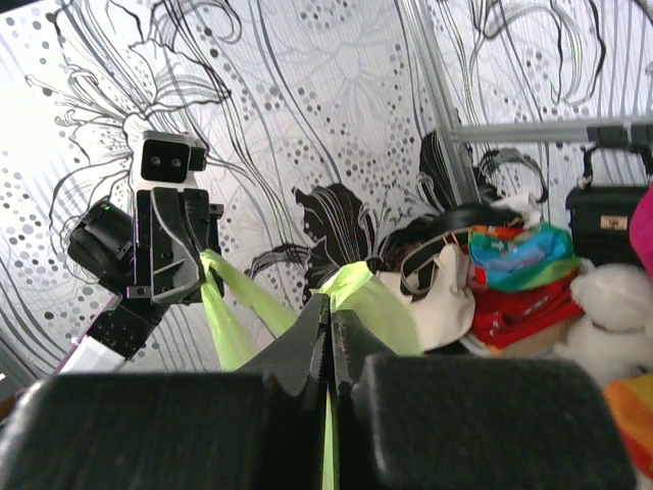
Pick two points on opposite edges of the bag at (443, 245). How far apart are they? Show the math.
Physical size ~ 25.4 cm
Endpoints: (402, 275), (496, 208)
Apparent size = sqrt((496 - 402)**2 + (275 - 208)**2) = 115 px
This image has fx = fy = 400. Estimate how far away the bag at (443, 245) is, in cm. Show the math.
Depth = focal length * physical size / apparent size = 400 * 25.4 / 115 = 88.3 cm
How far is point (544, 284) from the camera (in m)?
0.779
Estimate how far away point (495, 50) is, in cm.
74.7
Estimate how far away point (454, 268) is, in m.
0.803
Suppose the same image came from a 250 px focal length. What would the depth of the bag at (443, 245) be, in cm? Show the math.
Depth = focal length * physical size / apparent size = 250 * 25.4 / 115 = 55.2 cm
